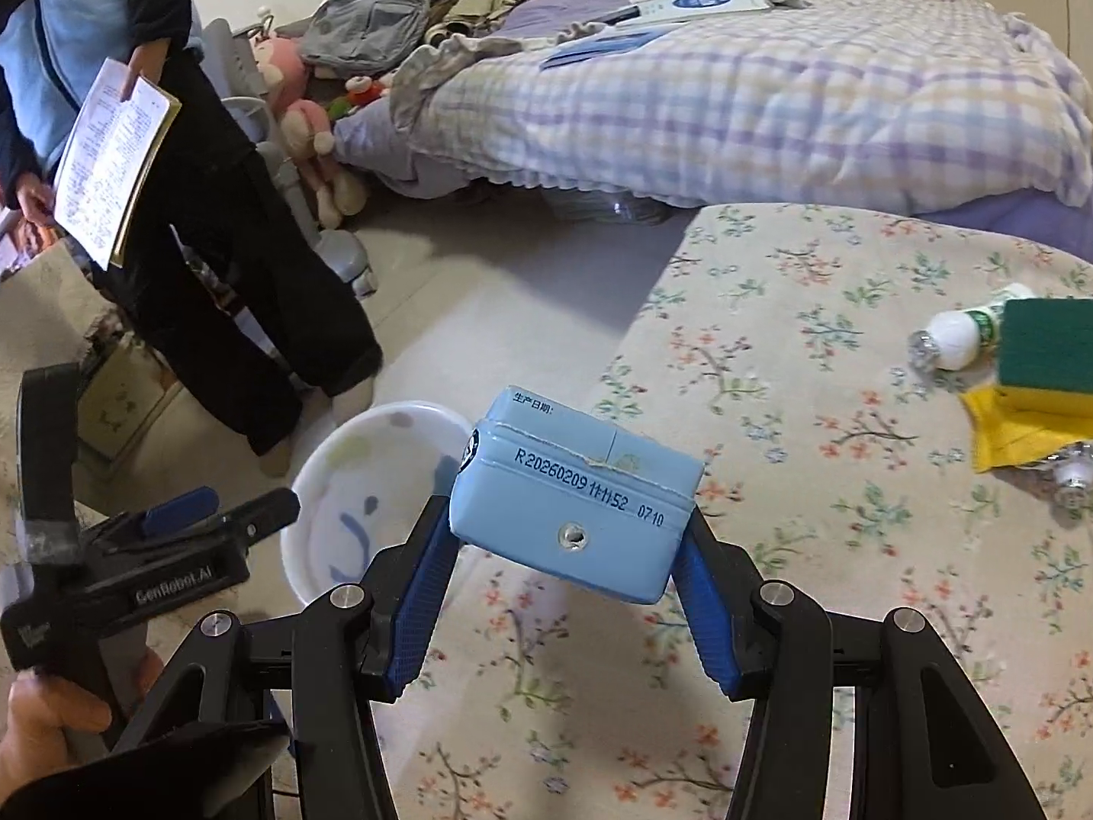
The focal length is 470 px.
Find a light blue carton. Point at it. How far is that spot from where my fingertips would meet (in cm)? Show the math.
Where the fingertips would meet: at (567, 516), depth ≈ 12.9 cm
Light blue carton: at (557, 490), depth ≈ 10.0 cm
Forward = object depth − fingertip depth = 10.0 − 12.9 = -2.9 cm
Right of the fingertips ≈ -0.2 cm
Down from the fingertips ≈ -1.4 cm
Straight-line distance = √(forward² + right² + down²) = √((-2.9)² + (-0.2)² + (-1.4)²) = 3.2 cm
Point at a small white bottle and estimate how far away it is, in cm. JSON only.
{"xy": [955, 339], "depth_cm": 20.0}
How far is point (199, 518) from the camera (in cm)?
21.5
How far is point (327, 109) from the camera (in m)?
1.144
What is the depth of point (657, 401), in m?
0.285
